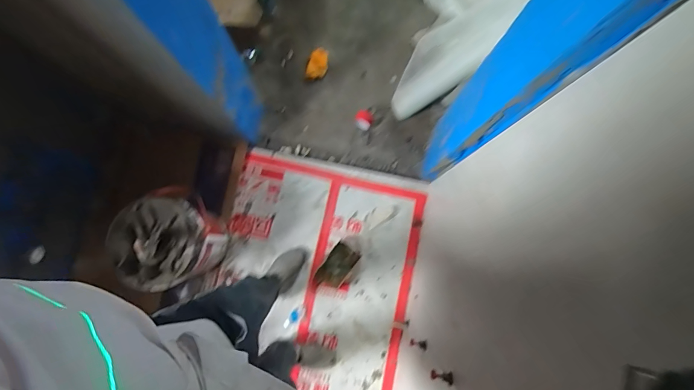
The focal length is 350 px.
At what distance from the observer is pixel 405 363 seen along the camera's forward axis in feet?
4.614

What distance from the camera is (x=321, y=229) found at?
1587 mm

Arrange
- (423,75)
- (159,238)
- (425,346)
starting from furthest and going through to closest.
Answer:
1. (423,75)
2. (159,238)
3. (425,346)

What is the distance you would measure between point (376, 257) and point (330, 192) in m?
0.359

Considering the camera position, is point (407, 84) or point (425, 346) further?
point (407, 84)

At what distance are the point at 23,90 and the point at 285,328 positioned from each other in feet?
4.073

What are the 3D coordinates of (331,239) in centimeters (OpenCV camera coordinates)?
(-7.2, 20.2, 157.8)

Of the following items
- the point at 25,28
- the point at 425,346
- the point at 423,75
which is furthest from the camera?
the point at 423,75

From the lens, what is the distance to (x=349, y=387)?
150.2 cm

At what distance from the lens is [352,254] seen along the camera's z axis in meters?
1.563

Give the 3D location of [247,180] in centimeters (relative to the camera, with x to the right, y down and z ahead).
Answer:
(-46.4, -6.9, 164.2)

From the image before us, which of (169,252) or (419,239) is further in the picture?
(419,239)

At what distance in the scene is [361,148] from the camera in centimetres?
170.6

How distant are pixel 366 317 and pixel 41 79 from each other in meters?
1.419

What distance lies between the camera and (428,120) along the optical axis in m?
1.754

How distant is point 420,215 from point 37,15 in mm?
1403

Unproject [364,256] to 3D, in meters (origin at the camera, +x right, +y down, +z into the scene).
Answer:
(0.077, 0.275, 1.563)

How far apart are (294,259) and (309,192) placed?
308 mm

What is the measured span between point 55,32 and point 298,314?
1241 mm

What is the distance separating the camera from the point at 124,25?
2.720 feet

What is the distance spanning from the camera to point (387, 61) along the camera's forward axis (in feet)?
5.768

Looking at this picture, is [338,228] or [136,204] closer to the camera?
[136,204]

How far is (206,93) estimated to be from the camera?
1.207 meters
